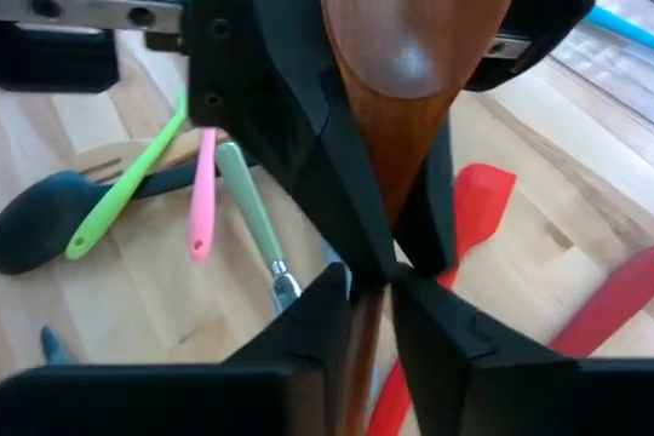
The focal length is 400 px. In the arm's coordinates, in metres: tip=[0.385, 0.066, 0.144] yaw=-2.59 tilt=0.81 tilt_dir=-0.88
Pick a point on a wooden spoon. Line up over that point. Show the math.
Wooden spoon: at (411, 44)
Where the gripper would land: (376, 283)
Error right in the picture ≈ 0.011 m
Error up in the picture ≈ 0.035 m
Picture right, in the arm's axes = (cos(yaw), sin(yaw)) = (cos(-2.59), sin(-2.59)) = (-0.852, -0.524)
Picture up, in the arm's axes = (-sin(yaw), cos(yaw)) = (0.524, -0.852)
Move = error right × picture right + error up × picture up = 0.011 × (-0.852, -0.524) + 0.035 × (0.524, -0.852) = (0.009, -0.036) m
Target = tip + move = (0.385, 0.066) + (0.009, -0.036) = (0.394, 0.030) m
Distance to move = √(0.009² + (-0.036)²) = 0.037 m
Lined up before moving (within 0.02 m)? 0.037 ≥ 0.02, so no
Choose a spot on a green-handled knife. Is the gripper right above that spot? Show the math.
Green-handled knife: at (99, 219)
Where the gripper would land: (376, 283)
Error right in the picture ≈ -0.183 m
Error up in the picture ≈ 0.077 m
Picture right, in the arm's axes = (cos(yaw), sin(yaw)) = (cos(-2.59), sin(-2.59)) = (-0.852, -0.524)
Picture up, in the arm's axes = (-sin(yaw), cos(yaw)) = (0.524, -0.852)
Move = error right × picture right + error up × picture up = -0.183 × (-0.852, -0.524) + 0.077 × (0.524, -0.852) = (0.196, 0.030) m
Target = tip + move = (0.385, 0.066) + (0.196, 0.030) = (0.581, 0.096) m
Distance to move = √(0.196² + 0.030²) = 0.198 m
Lined up (within 0.02 m)? 0.198 ≥ 0.02, so no
